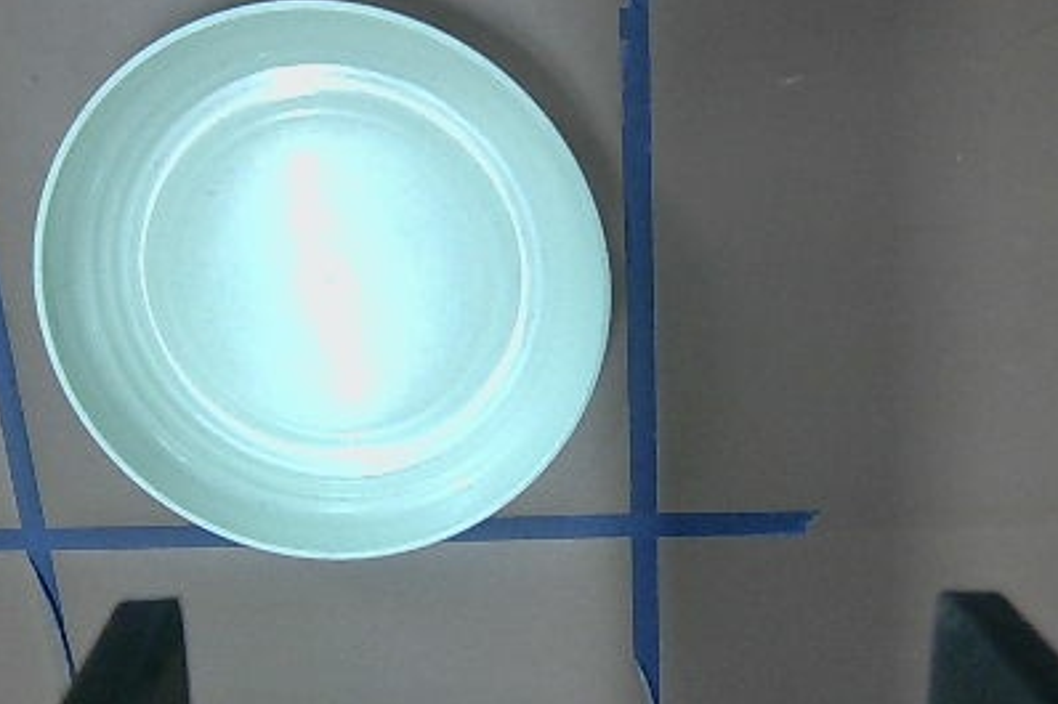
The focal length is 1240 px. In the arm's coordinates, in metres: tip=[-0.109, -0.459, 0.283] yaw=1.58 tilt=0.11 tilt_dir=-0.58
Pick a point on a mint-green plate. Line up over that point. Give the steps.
Mint-green plate: pixel (320, 277)
Spot straight below the gripper: (570, 204)
Gap right in the picture ≈ -0.087 m
Gap up in the picture ≈ -0.029 m
Picture right, in the arm's axes = (cos(yaw), sin(yaw)) = (cos(1.58), sin(1.58)) = (-0.009, 1.000)
Picture up, in the arm's axes = (-sin(yaw), cos(yaw)) = (-1.000, -0.009)
Move = gap right × picture right + gap up × picture up = -0.087 × (-0.009, 1.000) + (-0.029) × (-1.000, -0.009) = (0.030, -0.087) m
New position = tip + move = (-0.109, -0.459) + (0.030, -0.087) = (-0.079, -0.546) m
Distance to move = √(0.030² + (-0.087)²) = 0.092 m
Lined up already (within 0.02 m)? 0.092 ≥ 0.02, so no
